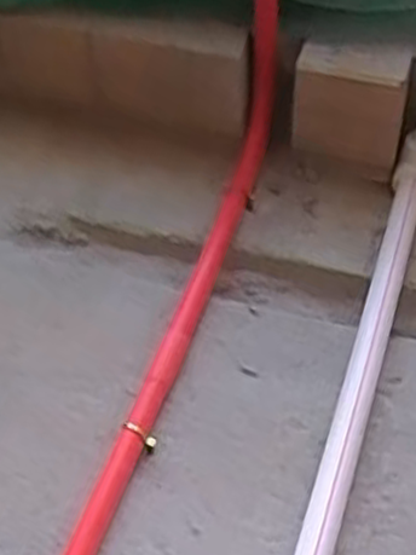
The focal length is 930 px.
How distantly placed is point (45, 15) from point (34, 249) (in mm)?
213

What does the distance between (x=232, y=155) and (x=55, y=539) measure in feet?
1.30

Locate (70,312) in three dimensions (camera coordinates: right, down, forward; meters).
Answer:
(-0.118, 0.030, 0.791)

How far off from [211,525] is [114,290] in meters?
0.24

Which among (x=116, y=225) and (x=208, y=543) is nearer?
(x=208, y=543)

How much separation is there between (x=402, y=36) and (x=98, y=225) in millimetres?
319

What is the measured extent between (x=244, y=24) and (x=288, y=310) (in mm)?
255

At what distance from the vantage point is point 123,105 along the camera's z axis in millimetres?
891

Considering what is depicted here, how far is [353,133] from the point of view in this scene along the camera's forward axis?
857mm

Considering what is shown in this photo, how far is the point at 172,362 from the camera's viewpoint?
729 millimetres

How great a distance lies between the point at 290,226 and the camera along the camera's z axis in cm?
86.6

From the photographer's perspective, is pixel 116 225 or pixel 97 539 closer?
pixel 97 539

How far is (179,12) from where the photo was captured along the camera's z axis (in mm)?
821

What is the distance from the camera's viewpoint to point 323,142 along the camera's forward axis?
0.87 m

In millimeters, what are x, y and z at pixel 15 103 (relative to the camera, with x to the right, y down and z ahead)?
(-195, -176, 934)

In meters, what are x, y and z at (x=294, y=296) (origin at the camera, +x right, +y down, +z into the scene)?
(0.078, 0.017, 0.841)

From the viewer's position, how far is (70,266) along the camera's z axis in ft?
2.78

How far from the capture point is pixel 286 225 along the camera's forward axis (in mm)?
865

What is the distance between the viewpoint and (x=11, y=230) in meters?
0.86

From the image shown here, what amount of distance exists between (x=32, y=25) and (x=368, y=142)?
32.8cm

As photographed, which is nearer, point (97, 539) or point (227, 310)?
point (97, 539)
